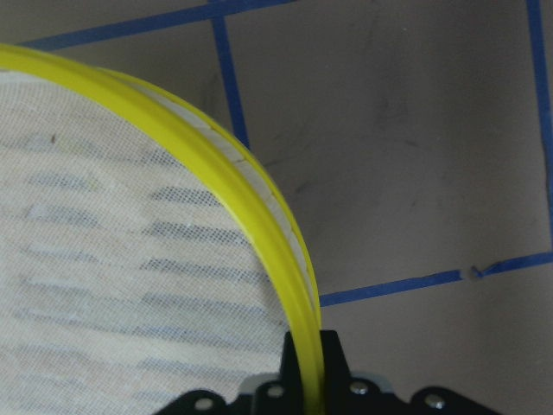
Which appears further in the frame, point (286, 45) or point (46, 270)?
point (286, 45)

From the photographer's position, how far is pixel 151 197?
0.490 feet

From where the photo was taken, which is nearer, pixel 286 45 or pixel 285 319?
pixel 285 319

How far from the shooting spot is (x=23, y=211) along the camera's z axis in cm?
15.6

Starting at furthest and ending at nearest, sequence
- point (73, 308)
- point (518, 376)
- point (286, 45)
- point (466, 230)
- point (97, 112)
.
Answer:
point (518, 376)
point (466, 230)
point (286, 45)
point (73, 308)
point (97, 112)

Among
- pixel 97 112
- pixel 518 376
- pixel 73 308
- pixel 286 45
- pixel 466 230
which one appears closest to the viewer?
pixel 97 112

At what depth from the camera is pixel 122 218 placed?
15.3cm

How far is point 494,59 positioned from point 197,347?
0.982 feet

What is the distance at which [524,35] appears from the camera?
0.304 metres

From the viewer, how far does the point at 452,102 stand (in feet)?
1.021

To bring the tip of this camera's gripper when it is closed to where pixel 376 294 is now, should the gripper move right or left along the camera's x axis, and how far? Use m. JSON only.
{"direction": "right", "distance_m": 0.068}

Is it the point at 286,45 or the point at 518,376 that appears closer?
the point at 286,45

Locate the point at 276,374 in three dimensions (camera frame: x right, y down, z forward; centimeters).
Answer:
(-0.2, 5.5, 12.9)

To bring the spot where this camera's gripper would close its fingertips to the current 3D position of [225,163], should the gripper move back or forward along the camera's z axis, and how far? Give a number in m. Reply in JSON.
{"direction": "back", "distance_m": 0.044}

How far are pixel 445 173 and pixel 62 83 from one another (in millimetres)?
282

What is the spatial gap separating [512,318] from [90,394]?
1.080 feet

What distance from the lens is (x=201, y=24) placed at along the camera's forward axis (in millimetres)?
297

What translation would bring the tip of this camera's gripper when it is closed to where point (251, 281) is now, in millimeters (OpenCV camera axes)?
(-22, -31, -9)

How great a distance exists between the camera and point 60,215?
15.5cm

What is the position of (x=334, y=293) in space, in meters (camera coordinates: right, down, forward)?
(0.044, 0.074, 0.334)

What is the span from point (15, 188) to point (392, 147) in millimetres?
253

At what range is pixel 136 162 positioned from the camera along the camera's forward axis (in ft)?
0.480

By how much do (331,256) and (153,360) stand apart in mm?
193

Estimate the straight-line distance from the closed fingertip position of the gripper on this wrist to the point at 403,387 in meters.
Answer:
0.234

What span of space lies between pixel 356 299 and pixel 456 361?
0.349 ft

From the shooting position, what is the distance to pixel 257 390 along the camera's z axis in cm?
11.4

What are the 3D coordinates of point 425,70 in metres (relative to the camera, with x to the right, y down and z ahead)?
(0.111, -0.103, 0.307)
